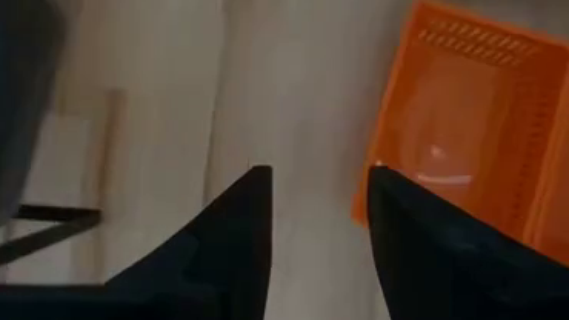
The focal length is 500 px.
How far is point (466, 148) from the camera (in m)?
0.371
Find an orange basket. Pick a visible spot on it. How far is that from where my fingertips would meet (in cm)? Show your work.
Where the fingertips would meet: at (326, 193), depth ≈ 11.0 cm
Orange basket: at (480, 70), depth ≈ 37.5 cm
Forward = object depth − fingertip depth = 37.5 − 11.0 = 26.5 cm
Right of the fingertips ≈ 14.1 cm
Down from the fingertips ≈ -4.7 cm
Distance = √(forward² + right² + down²) = √(26.5² + 14.1² + (-4.7)²) = 30.4 cm
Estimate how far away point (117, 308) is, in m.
0.034
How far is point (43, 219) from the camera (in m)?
0.362
